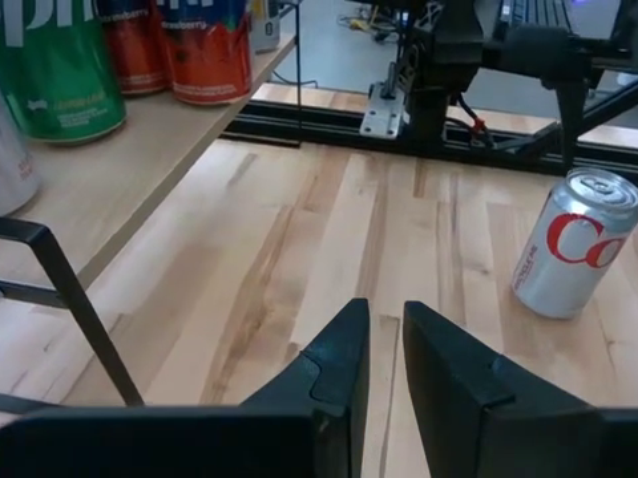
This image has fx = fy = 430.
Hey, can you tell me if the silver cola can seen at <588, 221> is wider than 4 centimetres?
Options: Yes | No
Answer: Yes
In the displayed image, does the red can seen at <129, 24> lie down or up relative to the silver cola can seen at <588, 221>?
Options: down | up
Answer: up
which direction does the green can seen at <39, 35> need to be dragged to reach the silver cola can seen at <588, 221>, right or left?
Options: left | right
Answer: right
